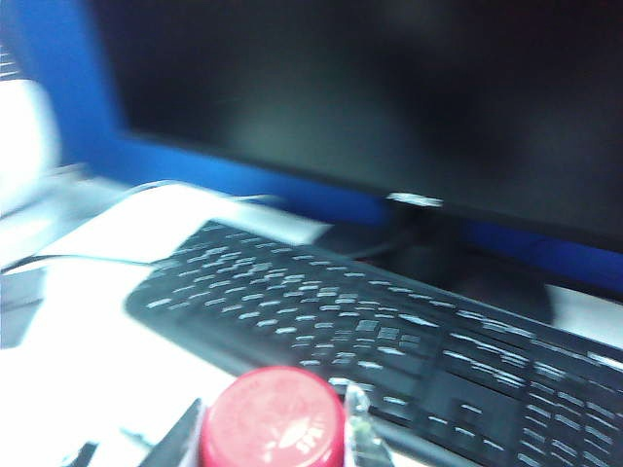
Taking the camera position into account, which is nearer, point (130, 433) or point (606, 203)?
point (606, 203)

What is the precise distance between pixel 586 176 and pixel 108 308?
0.42 metres

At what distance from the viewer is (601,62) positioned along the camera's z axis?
0.24 meters

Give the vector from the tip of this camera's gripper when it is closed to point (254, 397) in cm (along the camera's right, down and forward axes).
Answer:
(-0.5, -0.1, 0.0)

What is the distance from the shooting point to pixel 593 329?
0.42m

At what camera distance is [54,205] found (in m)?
0.60

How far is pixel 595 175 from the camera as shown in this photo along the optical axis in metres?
0.27

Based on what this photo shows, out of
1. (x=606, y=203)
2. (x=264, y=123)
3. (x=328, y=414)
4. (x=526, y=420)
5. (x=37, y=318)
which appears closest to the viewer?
(x=328, y=414)

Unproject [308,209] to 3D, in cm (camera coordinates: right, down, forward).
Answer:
(-1.2, -2.9, 57.4)

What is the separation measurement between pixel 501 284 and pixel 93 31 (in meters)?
0.45

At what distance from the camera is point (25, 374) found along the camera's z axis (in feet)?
1.23

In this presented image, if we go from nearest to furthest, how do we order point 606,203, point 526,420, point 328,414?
point 328,414, point 606,203, point 526,420

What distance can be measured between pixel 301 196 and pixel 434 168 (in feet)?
0.88

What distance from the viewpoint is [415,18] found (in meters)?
0.27

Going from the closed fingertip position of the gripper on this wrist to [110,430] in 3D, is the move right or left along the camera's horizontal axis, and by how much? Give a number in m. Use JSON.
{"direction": "left", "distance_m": 0.146}

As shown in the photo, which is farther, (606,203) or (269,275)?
(269,275)

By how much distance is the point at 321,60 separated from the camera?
0.31m

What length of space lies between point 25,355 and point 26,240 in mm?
218

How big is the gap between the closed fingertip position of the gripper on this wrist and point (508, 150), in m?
0.25

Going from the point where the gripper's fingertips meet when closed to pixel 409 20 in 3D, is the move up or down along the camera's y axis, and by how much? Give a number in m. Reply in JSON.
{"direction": "up", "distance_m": 0.166}

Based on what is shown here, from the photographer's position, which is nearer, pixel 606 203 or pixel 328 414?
pixel 328 414

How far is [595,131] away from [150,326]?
37.2 centimetres

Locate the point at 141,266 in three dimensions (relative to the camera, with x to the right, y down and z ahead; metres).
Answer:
(-0.194, 0.038, 0.490)

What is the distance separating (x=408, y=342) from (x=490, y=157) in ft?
0.53

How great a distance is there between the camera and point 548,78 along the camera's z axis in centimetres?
25.5

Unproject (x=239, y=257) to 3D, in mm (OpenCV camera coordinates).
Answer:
(-79, 26, 451)

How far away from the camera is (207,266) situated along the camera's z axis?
17.54 inches
